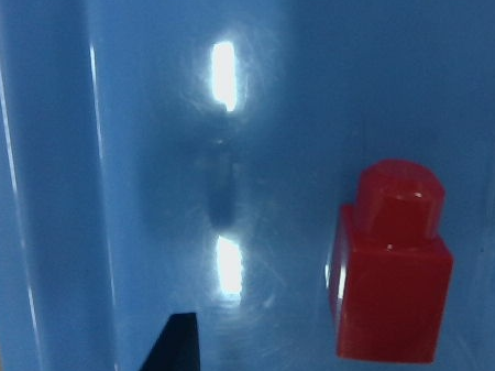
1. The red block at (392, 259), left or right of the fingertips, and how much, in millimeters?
right 12 mm
